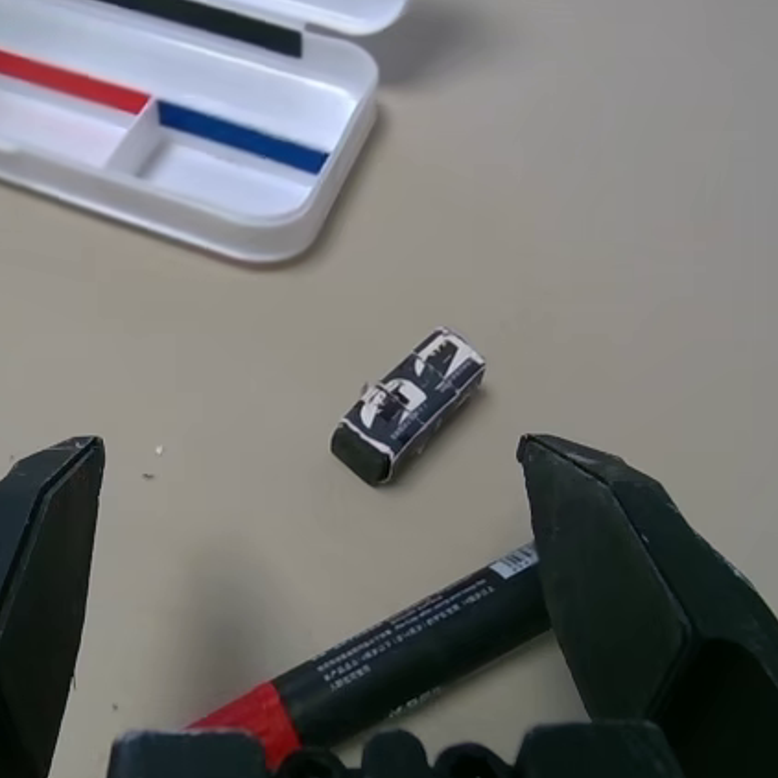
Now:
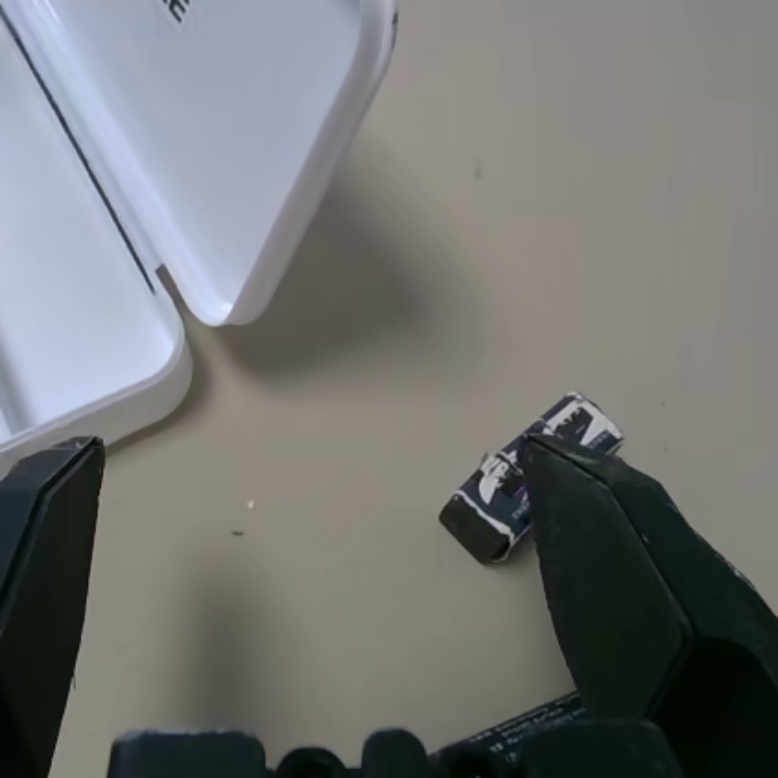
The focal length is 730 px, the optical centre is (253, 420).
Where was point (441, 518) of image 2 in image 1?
[331, 448]
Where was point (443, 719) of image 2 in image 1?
[342, 621]
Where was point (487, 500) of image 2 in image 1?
[368, 425]
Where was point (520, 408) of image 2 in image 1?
[398, 348]
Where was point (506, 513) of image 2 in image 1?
[385, 434]
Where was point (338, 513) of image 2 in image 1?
[239, 451]
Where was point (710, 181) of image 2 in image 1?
[556, 142]
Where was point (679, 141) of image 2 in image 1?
[528, 108]
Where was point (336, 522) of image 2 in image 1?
[238, 459]
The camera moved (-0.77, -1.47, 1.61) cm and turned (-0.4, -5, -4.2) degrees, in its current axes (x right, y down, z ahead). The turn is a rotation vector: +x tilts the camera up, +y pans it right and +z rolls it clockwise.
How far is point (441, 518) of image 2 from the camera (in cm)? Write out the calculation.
In image 1: (331, 448)
Lens distortion: small
With the camera's turn undone = (331, 448) rotated by (0.4, 5, 4.2) degrees = (394, 451)
Disparity in y = 451 - 518 = -67 px
Pixels from centre = 451 - 420 = 31 px
Depth = (focal length * move down - pixels from centre * move ahead) / disparity = (730 * (-1.47) - 31 * 1.61) / (-67) = (-1073.1 - 49.91) / (-67) = -1123.01 / (-67) = 16.8 cm
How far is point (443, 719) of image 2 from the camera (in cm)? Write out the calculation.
In image 1: (342, 621)
Lens distortion: small
With the camera's turn undone = (342, 621) rotated by (0.4, 5, 4.2) degrees = (392, 627)
Disparity in y = 627 - 719 = -92 px
Pixels from centre = 627 - 420 = 207 px
Depth = (focal length * move down - pixels from centre * move ahead) / disparity = (730 * (-1.47) - 207 * 1.61) / (-92) = (-1073.1 - 333.27) / (-92) = -1406.37 / (-92) = 15.3 cm
